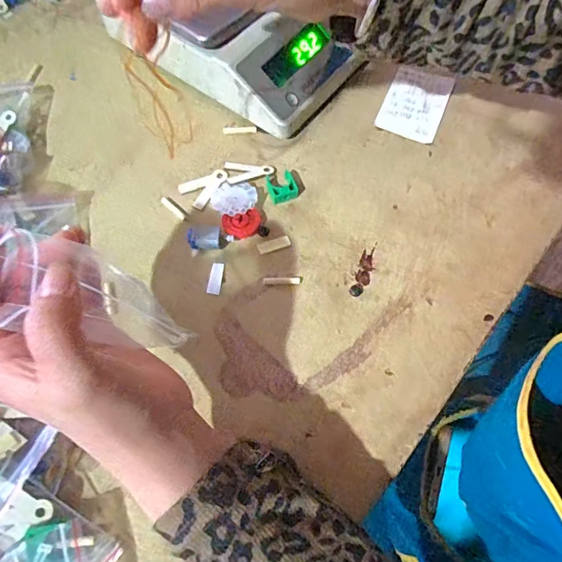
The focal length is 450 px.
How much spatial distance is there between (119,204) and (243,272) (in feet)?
0.435

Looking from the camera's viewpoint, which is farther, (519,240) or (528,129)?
(528,129)

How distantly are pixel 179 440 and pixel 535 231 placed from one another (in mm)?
342

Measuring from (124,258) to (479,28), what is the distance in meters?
0.306

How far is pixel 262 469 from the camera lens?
25.3cm

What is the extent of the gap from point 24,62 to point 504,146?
499mm

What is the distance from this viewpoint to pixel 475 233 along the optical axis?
1.300ft

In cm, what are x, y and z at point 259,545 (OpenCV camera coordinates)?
(-1.1, 13.4, 22.7)

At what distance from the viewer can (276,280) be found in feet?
1.215

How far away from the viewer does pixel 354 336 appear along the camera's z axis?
35.4 cm

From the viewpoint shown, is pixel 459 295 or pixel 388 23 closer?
pixel 388 23

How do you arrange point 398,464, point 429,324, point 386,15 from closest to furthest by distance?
point 386,15 → point 398,464 → point 429,324

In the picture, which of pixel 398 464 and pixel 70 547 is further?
pixel 398 464

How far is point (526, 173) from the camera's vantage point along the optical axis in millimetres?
422

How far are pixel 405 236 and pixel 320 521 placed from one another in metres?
0.242

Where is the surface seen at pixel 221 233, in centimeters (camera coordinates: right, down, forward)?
(-5.1, -4.1, 38.3)

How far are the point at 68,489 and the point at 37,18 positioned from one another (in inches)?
19.48

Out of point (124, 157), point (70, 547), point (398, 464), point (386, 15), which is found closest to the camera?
point (386, 15)

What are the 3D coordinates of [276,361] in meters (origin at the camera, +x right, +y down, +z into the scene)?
(-0.003, 0.062, 0.345)

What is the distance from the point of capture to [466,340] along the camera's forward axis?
353 mm

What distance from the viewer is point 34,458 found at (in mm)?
291

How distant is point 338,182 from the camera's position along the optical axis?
1.365 ft

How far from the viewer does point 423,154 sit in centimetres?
43.3
